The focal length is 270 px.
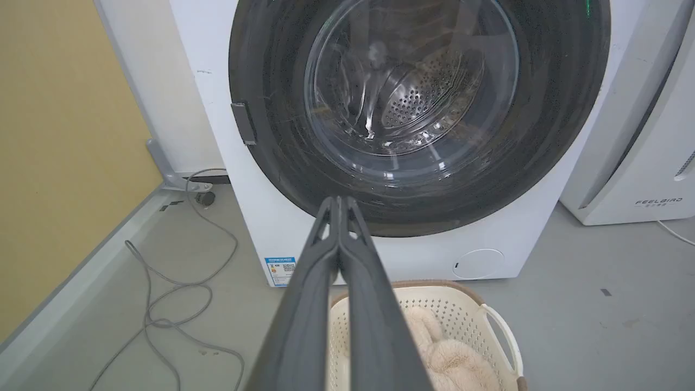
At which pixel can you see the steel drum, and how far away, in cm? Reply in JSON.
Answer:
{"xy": [418, 98], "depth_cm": 43.7}

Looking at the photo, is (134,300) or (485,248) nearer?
(485,248)

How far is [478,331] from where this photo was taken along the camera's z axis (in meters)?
0.453

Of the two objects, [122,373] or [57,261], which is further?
[57,261]

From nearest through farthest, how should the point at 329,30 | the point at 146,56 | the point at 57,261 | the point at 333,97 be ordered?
the point at 329,30 < the point at 333,97 < the point at 57,261 < the point at 146,56

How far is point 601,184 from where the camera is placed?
70.4cm

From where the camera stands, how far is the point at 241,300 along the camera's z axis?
0.672 m

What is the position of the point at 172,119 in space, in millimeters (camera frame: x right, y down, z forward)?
(-625, -251, 953)

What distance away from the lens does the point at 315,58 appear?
14.81 inches

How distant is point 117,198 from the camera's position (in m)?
0.827

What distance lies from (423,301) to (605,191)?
624 millimetres

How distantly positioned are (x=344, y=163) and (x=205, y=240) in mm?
635

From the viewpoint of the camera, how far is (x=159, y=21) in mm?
770

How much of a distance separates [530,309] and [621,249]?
0.377 meters

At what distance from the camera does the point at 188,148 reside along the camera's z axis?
1023mm

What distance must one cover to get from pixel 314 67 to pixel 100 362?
78.6 centimetres

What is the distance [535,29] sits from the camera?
0.316 metres

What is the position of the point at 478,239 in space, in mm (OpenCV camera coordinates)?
(280, 108, 547)
